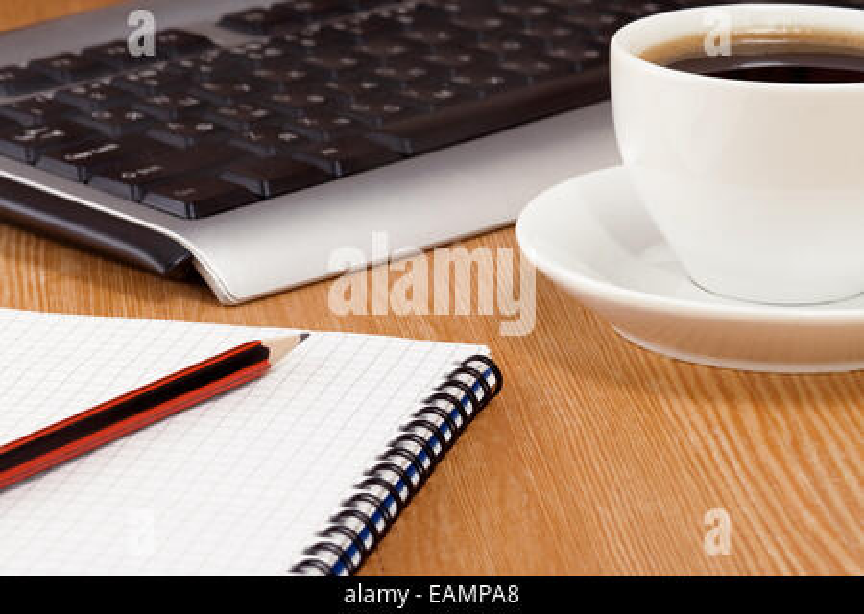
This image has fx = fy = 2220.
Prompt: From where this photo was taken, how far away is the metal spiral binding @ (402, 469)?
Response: About 53.1 centimetres.

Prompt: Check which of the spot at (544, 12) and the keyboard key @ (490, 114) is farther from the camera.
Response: The spot at (544, 12).

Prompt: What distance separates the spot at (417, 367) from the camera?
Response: About 57.1 centimetres.

